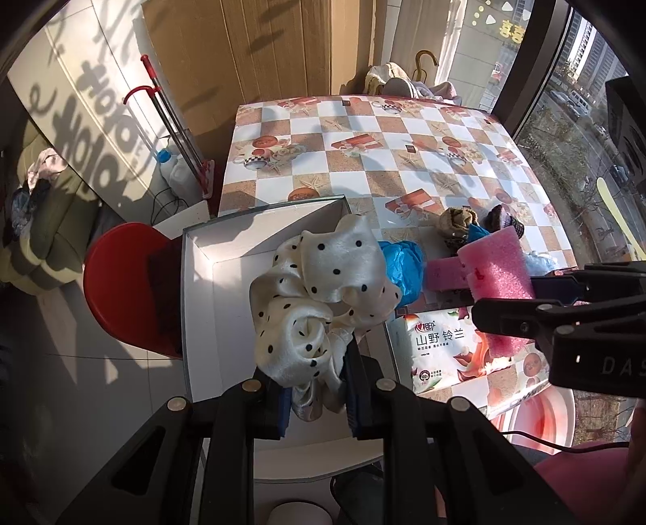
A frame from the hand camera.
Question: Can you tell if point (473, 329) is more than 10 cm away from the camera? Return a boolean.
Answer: true

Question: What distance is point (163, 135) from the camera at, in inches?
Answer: I'd say 35.2 in.

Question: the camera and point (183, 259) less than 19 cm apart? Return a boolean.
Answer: false

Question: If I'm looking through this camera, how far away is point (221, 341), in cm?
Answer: Estimated at 31.1 cm.

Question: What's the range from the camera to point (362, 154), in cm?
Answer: About 43.1 cm from the camera.

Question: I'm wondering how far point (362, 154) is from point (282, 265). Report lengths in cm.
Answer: Looks like 42.1 cm.

